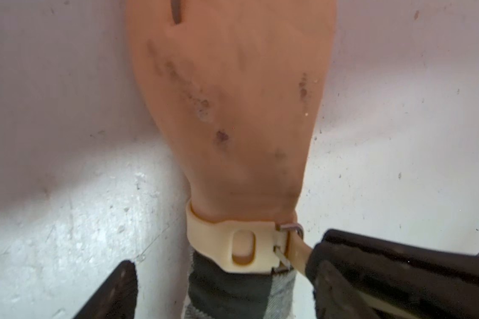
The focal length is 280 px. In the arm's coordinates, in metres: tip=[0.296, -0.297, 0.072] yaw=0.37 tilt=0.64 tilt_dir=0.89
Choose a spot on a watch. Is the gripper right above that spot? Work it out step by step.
Watch: at (236, 248)
Where the gripper would land: (159, 208)
Offset right in the picture ~ 0.021 m
Offset up in the picture ~ -0.008 m
Picture right, in the arm's axes = (cos(yaw), sin(yaw)) = (cos(0.37), sin(0.37)) = (0.932, 0.362)
Picture up, in the arm's axes = (-sin(yaw), cos(yaw)) = (-0.362, 0.932)
Move = offset right * picture right + offset up * picture up = 0.021 * (0.932, 0.362) + (-0.008) * (-0.362, 0.932) = (0.022, 0.000) m
New position = tip + move = (0.296, -0.297) + (0.022, 0.000) = (0.318, -0.297) m
Distance to move = sqrt(0.022**2 + 0.000**2) = 0.022 m
Lined up (within 0.02 m)? 0.022 >= 0.02, so no
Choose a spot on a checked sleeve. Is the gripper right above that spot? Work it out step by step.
Checked sleeve: at (232, 311)
Where the gripper would land: (159, 208)
Offset right in the picture ~ 0.018 m
Offset up in the picture ~ -0.034 m
Picture right, in the arm's axes = (cos(yaw), sin(yaw)) = (cos(0.37), sin(0.37)) = (0.932, 0.362)
Picture up, in the arm's axes = (-sin(yaw), cos(yaw)) = (-0.362, 0.932)
Move = offset right * picture right + offset up * picture up = 0.018 * (0.932, 0.362) + (-0.034) * (-0.362, 0.932) = (0.029, -0.025) m
New position = tip + move = (0.296, -0.297) + (0.029, -0.025) = (0.325, -0.322) m
Distance to move = sqrt(0.029**2 + (-0.025)**2) = 0.038 m
Lined up (within 0.02 m)? 0.038 >= 0.02, so no
